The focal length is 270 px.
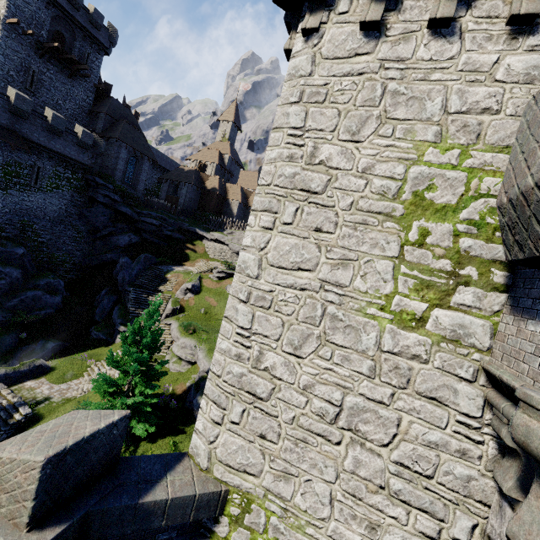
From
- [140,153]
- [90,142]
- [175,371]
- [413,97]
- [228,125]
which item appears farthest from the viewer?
[228,125]

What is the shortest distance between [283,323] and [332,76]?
4247 mm

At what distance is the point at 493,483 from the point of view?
3.56 m

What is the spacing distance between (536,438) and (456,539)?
268cm

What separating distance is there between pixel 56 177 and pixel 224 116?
38163 millimetres

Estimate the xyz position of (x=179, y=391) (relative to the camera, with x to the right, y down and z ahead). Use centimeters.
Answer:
(-591, 794, 1759)

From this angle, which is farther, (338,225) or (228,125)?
(228,125)

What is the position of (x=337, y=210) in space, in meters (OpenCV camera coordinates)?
(1.11, -0.97, 4.39)

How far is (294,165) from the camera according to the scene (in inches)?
184

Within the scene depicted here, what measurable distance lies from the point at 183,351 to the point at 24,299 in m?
16.9

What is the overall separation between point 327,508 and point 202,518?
84.6 inches

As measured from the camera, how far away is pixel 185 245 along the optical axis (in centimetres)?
3934

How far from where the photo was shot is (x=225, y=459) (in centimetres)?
480

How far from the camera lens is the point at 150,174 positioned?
182ft

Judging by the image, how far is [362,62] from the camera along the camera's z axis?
439 centimetres

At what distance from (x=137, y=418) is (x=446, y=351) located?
1507cm

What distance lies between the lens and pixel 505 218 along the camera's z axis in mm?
2934

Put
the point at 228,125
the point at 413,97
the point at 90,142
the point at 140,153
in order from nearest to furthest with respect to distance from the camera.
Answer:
1. the point at 413,97
2. the point at 90,142
3. the point at 140,153
4. the point at 228,125

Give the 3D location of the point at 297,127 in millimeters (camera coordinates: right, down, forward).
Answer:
(476, -2470, 4691)

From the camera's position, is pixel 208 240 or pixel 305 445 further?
pixel 208 240

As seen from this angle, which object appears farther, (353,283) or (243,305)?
(243,305)

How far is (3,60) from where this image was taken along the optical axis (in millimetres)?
27094

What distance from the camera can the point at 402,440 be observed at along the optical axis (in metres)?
3.93
